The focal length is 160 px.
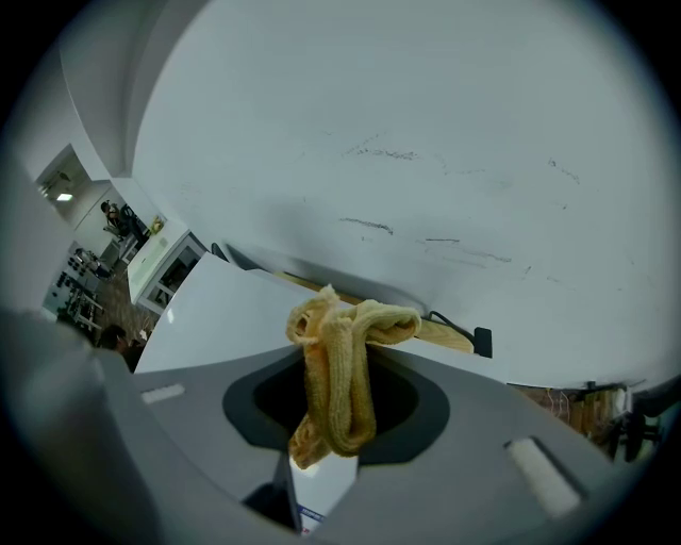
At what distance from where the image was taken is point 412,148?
0.121 metres

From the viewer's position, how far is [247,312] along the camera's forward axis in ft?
0.549

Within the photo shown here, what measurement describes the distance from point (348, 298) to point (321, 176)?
32.4cm

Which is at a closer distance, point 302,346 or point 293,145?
point 302,346

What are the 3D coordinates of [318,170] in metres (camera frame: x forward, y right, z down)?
(0.182, -0.027, -0.121)

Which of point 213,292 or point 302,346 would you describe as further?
point 213,292

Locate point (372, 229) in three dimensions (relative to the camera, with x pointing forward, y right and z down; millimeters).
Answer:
(225, 46, -56)

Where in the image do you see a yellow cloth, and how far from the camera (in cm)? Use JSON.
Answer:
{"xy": [338, 374], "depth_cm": 8.1}

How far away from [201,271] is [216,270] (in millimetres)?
39

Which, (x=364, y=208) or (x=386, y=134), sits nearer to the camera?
(x=386, y=134)

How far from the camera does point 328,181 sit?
19.0cm

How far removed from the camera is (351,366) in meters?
0.084

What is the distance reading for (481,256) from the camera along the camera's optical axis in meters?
0.171

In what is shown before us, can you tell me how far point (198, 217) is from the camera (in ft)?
1.749

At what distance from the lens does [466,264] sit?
0.193 meters

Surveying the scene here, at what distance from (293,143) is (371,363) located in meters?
0.232

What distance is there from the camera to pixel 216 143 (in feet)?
0.632

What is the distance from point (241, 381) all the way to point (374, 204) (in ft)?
0.674
